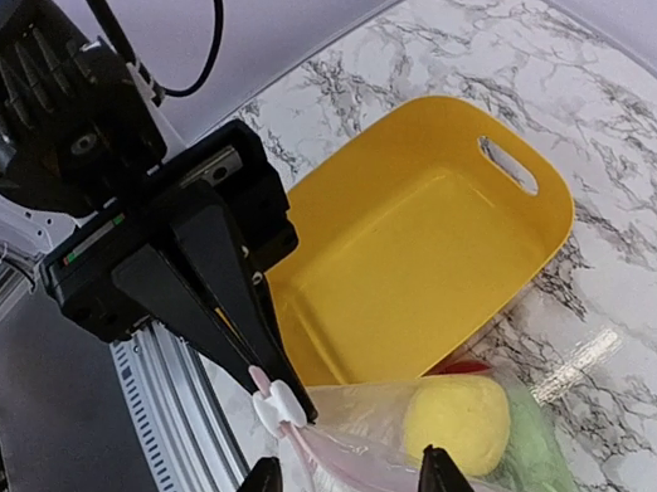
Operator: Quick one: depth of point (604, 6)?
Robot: approx. 18 inches
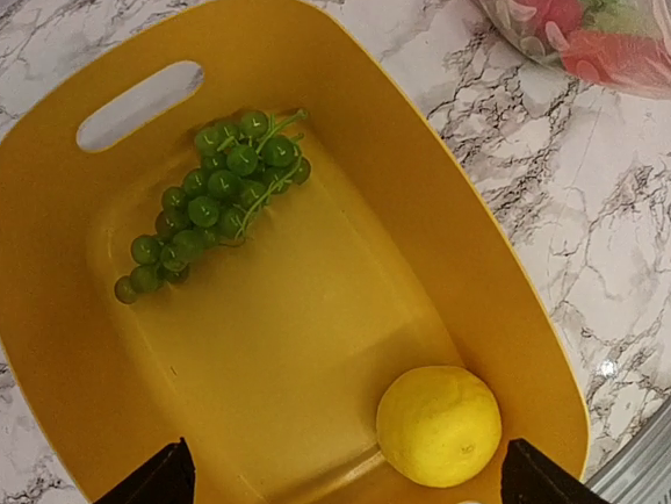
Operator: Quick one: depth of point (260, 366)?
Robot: approx. 10 inches
